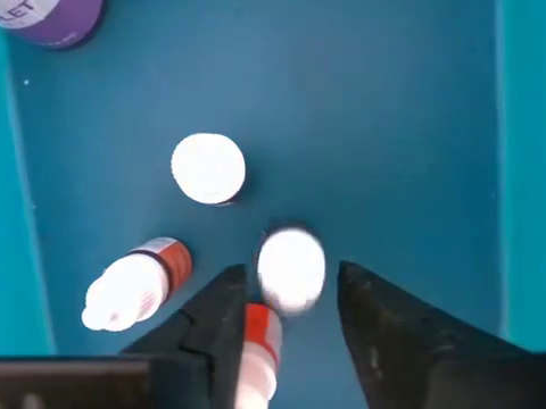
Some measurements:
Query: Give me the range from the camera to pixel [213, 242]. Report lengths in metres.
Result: It's roughly 0.135 metres from the lens.
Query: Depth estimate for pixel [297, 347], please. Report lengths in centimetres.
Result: It's 13.9 centimetres away.
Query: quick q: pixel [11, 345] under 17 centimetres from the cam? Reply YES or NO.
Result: YES
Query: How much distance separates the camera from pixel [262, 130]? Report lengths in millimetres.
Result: That's 130 millimetres.
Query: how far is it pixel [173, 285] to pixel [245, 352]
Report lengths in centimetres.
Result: ~3.2 centimetres
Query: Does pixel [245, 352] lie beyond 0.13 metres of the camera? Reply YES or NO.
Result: NO
